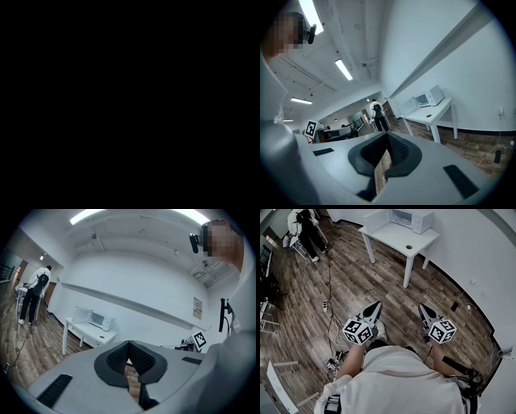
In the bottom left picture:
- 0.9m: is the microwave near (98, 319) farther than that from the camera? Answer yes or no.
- Yes
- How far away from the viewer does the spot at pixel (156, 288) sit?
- Close to 1.31m.
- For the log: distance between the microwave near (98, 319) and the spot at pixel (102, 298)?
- About 0.54m.
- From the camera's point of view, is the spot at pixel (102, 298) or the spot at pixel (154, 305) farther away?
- The spot at pixel (102, 298) is further away.
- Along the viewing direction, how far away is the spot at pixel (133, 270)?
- Estimated at 1.40m.
